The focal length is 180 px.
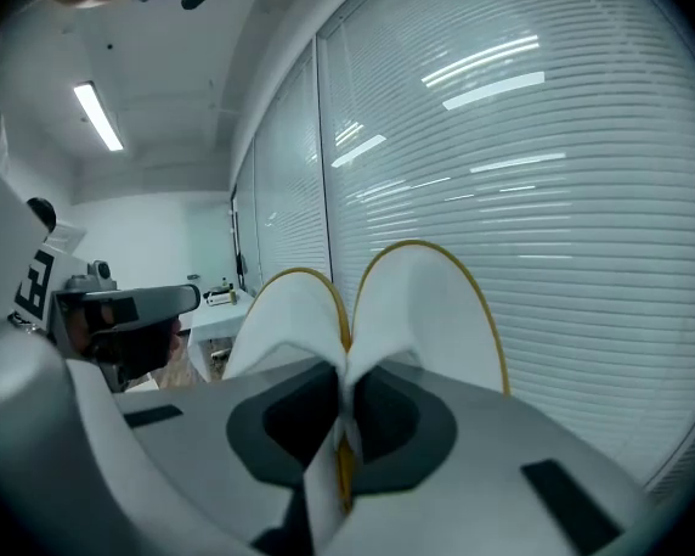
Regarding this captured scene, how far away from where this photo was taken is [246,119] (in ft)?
4.97

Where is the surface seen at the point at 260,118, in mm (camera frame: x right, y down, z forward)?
(-695, -1256, 1084)

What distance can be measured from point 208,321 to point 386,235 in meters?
1.35

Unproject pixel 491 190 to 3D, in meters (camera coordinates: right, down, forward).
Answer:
(0.265, -0.157, 0.265)

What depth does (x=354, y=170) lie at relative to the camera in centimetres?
51.9

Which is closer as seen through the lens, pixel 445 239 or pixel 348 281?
pixel 445 239

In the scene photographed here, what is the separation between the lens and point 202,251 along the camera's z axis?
8.445 ft

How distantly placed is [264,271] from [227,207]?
2.30 m

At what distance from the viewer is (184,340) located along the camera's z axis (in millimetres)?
2347

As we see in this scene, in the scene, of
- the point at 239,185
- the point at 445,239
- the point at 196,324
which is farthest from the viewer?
the point at 239,185

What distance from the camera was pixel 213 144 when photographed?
2.28m

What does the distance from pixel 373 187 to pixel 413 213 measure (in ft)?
0.49

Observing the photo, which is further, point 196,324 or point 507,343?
point 196,324

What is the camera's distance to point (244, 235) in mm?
1890

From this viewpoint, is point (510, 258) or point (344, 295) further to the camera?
point (344, 295)

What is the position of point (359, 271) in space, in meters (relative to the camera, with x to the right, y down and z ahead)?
(0.037, -0.019, 0.585)

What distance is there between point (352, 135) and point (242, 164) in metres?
1.96

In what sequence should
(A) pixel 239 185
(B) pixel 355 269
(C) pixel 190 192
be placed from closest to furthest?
(B) pixel 355 269 < (A) pixel 239 185 < (C) pixel 190 192

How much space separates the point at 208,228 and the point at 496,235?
11.770 feet

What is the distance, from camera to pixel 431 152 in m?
0.33

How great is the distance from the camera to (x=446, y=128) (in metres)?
0.29

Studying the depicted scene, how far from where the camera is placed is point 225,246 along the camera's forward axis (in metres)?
2.80

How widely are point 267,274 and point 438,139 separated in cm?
133.4
